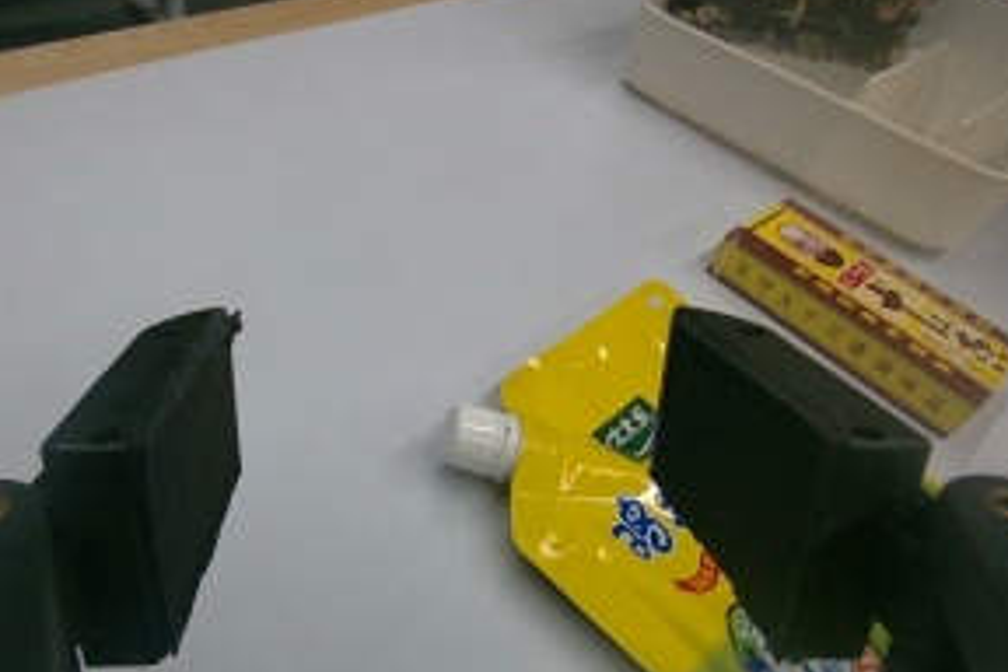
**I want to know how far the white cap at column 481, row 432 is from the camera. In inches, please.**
Looks like 9.2in.

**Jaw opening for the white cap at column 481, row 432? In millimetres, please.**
About 23mm.

